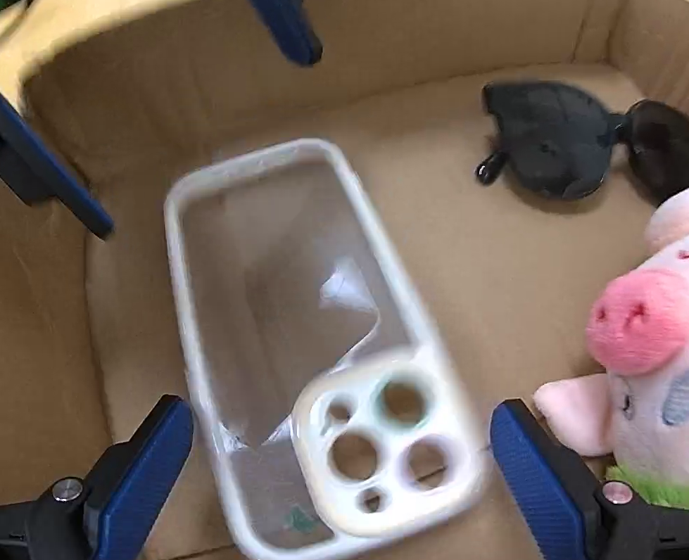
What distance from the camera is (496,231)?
16.6 cm

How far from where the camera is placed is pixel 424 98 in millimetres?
198

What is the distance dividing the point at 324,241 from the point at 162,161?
0.302ft

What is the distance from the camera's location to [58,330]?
130 mm

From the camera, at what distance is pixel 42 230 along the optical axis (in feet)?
0.444

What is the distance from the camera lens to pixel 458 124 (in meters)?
0.190

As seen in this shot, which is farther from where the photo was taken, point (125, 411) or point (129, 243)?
point (129, 243)

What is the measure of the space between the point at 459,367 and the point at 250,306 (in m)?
0.078

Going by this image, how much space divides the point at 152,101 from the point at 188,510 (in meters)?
0.160

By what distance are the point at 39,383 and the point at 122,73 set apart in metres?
0.121

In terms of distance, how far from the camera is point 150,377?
0.474 ft

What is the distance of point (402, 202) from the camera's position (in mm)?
172

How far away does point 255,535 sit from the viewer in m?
0.116

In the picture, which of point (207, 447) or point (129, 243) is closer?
point (207, 447)

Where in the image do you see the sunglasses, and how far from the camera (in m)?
(583, 146), 0.153 m

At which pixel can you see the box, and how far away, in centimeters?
[5, 357], 9.7 centimeters

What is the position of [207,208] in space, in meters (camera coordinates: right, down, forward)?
(-0.058, -0.030, 0.175)

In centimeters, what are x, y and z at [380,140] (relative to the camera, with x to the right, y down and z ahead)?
(1.6, -6.2, 18.7)
